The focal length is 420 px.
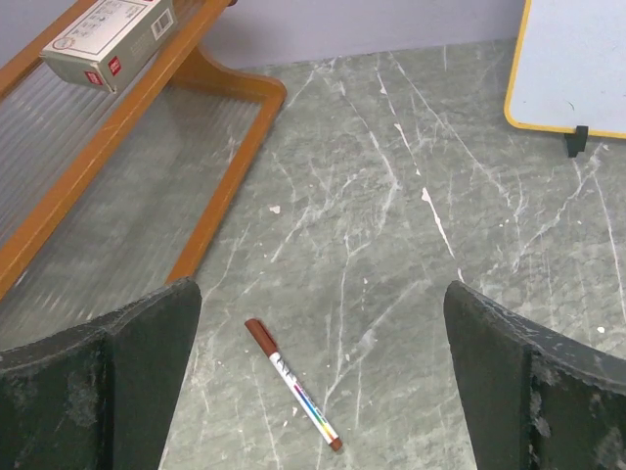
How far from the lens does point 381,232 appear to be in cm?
47.3

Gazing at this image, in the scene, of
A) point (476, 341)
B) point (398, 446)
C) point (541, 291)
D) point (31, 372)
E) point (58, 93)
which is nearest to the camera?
point (31, 372)

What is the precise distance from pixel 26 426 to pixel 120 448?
34mm

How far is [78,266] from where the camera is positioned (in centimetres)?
46.0

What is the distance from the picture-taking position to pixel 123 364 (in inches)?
3.87

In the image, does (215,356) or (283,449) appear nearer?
(283,449)

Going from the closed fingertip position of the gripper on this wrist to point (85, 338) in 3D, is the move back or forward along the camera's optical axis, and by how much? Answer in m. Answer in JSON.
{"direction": "back", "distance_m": 0.058}

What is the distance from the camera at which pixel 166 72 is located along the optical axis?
387 mm

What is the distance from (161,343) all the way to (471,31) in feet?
2.31

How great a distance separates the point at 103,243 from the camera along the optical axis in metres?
0.48

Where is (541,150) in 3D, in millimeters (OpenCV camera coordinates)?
(298, -110, 533)

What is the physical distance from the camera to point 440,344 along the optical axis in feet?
1.31

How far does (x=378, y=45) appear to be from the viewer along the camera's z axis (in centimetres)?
65.1

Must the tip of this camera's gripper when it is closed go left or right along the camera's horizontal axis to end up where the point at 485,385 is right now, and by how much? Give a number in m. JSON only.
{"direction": "right", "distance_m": 0.041}

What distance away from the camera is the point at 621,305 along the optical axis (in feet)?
1.35

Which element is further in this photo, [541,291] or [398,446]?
[541,291]

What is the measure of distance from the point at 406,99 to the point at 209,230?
0.34 metres

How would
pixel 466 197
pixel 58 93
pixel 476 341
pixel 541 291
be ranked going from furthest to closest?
pixel 466 197 > pixel 541 291 > pixel 58 93 > pixel 476 341

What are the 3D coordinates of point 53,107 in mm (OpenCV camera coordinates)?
(-224, -110, 376)

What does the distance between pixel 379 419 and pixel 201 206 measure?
303mm

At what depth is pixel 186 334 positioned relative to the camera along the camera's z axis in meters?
0.14

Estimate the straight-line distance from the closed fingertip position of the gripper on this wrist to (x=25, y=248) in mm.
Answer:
239

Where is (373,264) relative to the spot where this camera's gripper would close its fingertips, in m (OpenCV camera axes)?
(0.062, 0.014, 0.302)

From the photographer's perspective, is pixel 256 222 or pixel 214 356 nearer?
pixel 214 356

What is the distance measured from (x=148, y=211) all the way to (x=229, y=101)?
0.658ft

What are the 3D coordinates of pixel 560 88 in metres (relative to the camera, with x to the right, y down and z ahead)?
(0.302, -0.178, 0.495)

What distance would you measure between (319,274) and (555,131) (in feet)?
1.15
